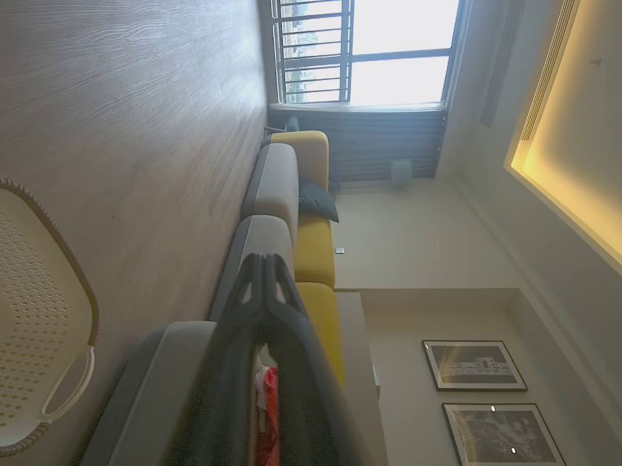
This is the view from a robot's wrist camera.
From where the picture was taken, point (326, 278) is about 242.8 centimeters away.
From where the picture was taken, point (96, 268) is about 67.3 centimeters away.
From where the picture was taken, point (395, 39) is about 383.6 centimeters away.
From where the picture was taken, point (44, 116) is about 52.6 centimeters away.
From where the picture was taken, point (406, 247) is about 330.5 centimeters away.
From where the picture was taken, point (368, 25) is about 369.0 centimeters away.
